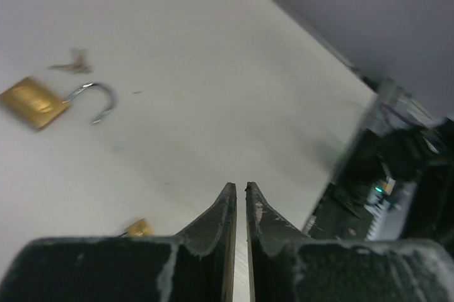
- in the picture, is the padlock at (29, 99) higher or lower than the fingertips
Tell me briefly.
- The padlock at (29, 99) is higher in the picture.
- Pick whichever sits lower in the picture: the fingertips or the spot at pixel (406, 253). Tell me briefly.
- The spot at pixel (406, 253) is lower in the picture.
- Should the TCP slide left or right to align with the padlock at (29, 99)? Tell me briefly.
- Confirmed: left.
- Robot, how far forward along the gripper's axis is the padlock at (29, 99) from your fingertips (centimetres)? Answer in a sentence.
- The padlock at (29, 99) is 20.6 centimeters ahead.
